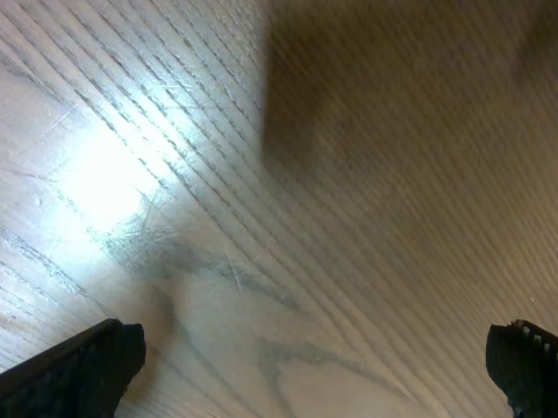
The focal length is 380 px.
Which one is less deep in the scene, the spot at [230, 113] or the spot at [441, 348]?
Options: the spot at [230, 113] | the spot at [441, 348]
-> the spot at [230, 113]
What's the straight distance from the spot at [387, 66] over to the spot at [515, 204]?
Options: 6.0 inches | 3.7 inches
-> 3.7 inches
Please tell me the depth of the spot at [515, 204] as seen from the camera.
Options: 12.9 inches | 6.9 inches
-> 6.9 inches
